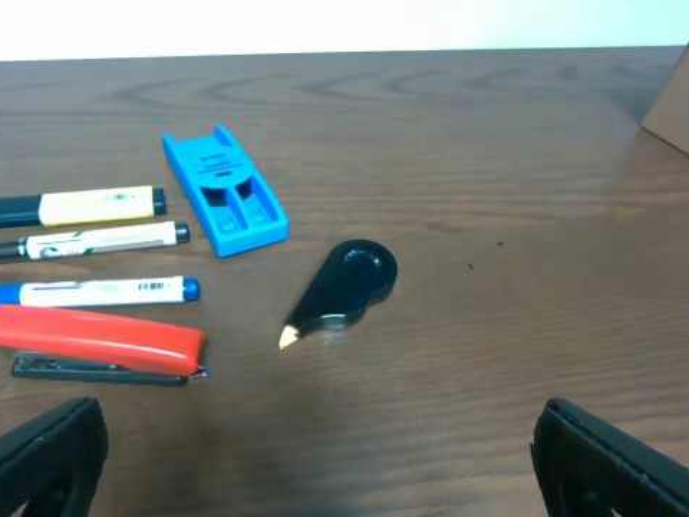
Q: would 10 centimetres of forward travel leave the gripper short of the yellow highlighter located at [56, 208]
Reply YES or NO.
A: YES
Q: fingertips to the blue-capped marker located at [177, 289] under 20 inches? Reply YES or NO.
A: YES
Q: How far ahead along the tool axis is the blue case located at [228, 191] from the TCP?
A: about 24.9 centimetres
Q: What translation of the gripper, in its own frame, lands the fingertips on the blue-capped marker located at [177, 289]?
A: left by 8.4 centimetres, down by 6.7 centimetres, forward by 17.2 centimetres
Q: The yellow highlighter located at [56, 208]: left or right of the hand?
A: left
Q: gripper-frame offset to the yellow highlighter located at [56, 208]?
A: left by 18.0 centimetres, down by 3.7 centimetres, forward by 23.2 centimetres
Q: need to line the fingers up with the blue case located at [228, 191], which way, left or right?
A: left
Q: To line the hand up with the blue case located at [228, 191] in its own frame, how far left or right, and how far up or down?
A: left by 6.3 centimetres, down by 3.1 centimetres
